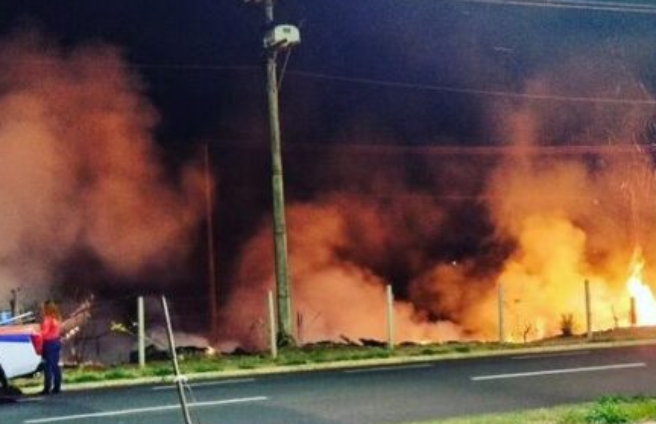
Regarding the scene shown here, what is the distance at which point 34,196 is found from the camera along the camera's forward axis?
3133 cm

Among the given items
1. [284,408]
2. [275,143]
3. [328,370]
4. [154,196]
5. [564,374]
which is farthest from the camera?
[154,196]

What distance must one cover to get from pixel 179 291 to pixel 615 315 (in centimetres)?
1813

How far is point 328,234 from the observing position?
40.9m

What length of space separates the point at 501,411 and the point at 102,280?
78.9 feet

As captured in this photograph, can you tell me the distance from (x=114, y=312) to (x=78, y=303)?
1784 millimetres

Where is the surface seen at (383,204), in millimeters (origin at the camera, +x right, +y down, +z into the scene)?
(2491, -346, 42927)

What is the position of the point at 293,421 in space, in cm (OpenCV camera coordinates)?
(-42, 255, 1132)

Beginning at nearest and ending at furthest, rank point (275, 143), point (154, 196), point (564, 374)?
point (564, 374) → point (275, 143) → point (154, 196)

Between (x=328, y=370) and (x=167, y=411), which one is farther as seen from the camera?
(x=328, y=370)

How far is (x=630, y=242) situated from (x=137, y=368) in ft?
110

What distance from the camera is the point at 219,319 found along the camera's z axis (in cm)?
3613

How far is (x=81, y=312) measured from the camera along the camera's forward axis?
27.2 m

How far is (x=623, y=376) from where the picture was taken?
49.9 ft

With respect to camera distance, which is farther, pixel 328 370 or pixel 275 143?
pixel 275 143

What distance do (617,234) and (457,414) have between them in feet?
122

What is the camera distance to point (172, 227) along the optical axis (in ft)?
118

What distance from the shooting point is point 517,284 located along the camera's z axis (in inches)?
1763

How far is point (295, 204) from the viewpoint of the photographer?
40.5 meters

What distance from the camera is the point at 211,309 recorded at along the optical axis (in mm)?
35978

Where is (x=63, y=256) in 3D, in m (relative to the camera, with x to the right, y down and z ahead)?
(-9.34, 1.56, 32.08)

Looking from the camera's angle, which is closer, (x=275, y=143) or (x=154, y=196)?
(x=275, y=143)

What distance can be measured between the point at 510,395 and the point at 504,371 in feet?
11.0
